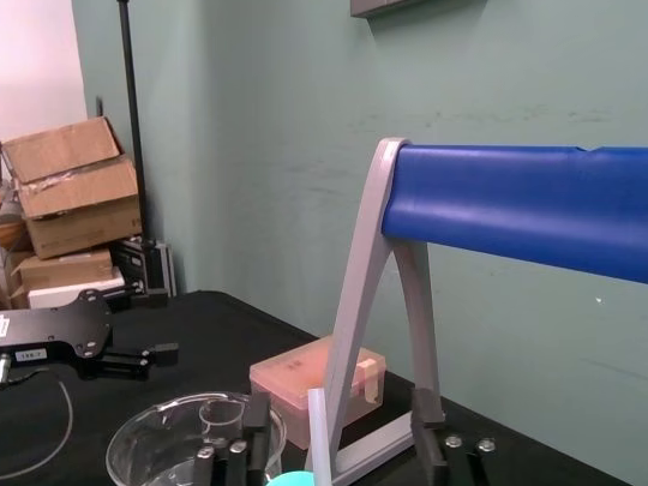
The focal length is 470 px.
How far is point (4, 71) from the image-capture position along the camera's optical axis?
2.132 m

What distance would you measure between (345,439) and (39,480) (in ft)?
0.872

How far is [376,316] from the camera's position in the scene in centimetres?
96.7

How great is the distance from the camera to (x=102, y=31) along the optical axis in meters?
1.988

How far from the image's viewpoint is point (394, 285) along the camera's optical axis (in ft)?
3.001

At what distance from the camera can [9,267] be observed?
80.84 inches

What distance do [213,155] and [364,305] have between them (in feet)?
3.752

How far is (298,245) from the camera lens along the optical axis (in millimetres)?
1135

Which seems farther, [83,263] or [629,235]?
[83,263]

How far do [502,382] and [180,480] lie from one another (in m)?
0.615

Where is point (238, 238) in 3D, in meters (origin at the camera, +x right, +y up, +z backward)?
(-0.248, 0.014, -1.359)

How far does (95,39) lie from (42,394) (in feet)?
6.634

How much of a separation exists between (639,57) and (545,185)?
0.407 meters

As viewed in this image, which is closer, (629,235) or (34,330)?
(629,235)

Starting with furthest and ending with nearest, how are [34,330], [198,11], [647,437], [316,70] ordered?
[198,11]
[316,70]
[647,437]
[34,330]

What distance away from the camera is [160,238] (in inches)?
73.01

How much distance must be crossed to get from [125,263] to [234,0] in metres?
1.051

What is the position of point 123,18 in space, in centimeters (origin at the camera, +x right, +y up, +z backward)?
(-45.3, 50.6, -104.9)

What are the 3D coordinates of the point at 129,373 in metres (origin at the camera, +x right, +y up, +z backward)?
(-0.156, -0.105, -0.372)

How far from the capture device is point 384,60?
839 millimetres

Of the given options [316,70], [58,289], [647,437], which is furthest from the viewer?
[58,289]

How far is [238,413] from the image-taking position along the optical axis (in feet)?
0.974
